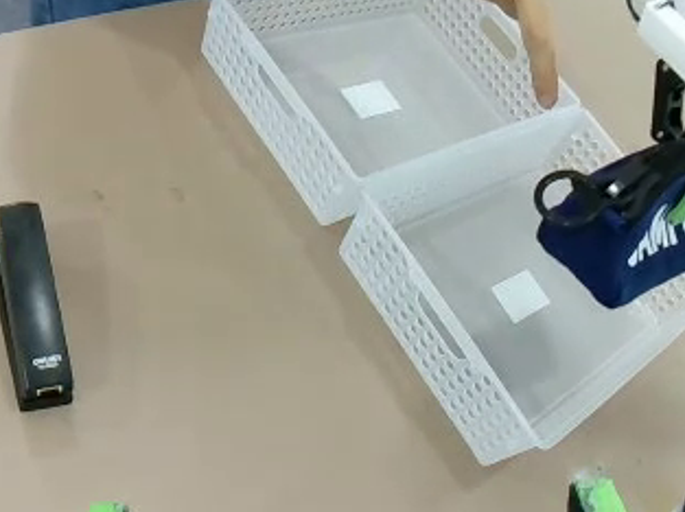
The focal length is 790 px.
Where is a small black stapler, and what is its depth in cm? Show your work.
Location: (20, 263)
Edges: (9, 206), (48, 406)
Apparent size = sqrt((48 - 9)^2 + (406 - 206)^2) = 204 px
Physical size: about 11.8 cm
Depth = focal length * physical size / apparent size = 790 * 11.8 / 204 = 45.7 cm
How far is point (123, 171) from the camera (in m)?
0.55
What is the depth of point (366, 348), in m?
0.55
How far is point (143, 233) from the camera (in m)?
0.53
